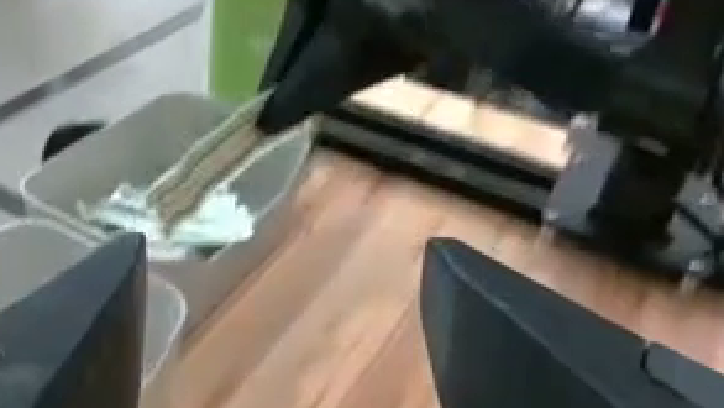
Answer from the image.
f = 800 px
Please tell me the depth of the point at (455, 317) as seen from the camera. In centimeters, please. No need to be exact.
Close to 10 centimeters.

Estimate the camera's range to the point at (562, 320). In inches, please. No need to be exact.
That's 3 inches.

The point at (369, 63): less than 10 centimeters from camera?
no

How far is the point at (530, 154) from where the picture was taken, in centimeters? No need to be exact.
Roughly 80 centimeters.

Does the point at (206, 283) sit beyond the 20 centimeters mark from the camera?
yes

